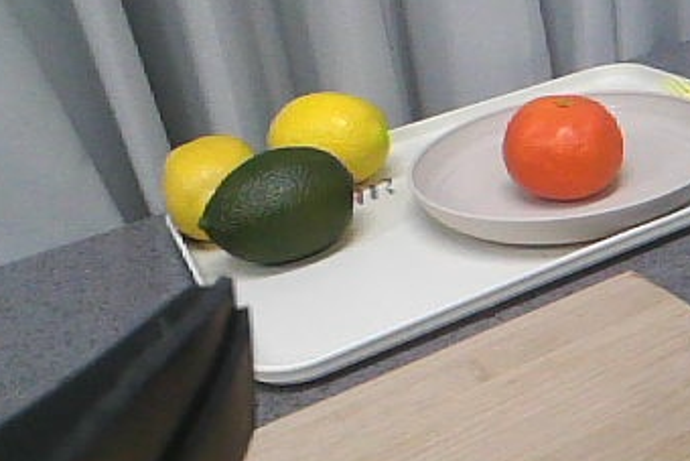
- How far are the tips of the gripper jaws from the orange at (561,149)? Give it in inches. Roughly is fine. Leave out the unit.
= 18
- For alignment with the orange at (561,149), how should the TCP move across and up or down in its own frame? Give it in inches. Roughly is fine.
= right 2; down 6
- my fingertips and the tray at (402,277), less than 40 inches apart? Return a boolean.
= True
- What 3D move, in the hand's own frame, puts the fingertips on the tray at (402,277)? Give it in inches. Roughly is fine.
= left 2; down 8; forward 15
